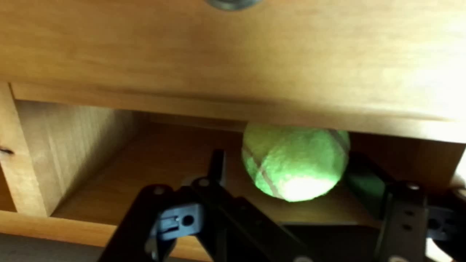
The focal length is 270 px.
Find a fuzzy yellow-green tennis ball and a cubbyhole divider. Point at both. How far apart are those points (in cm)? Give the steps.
Fuzzy yellow-green tennis ball: at (297, 160), depth: about 14.7 cm
Cubbyhole divider: at (33, 163), depth: about 13.4 cm
Difference across the image: about 13.6 cm
Depth difference = 14.7 - 13.4 = 1.3 cm
Distance = sqrt(difference across the image^2 + depth difference^2) = sqrt(13.6^2 + 1.3^2) = 13.7 cm
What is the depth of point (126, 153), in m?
0.220
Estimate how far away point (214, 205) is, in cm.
9.8
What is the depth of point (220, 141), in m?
0.259
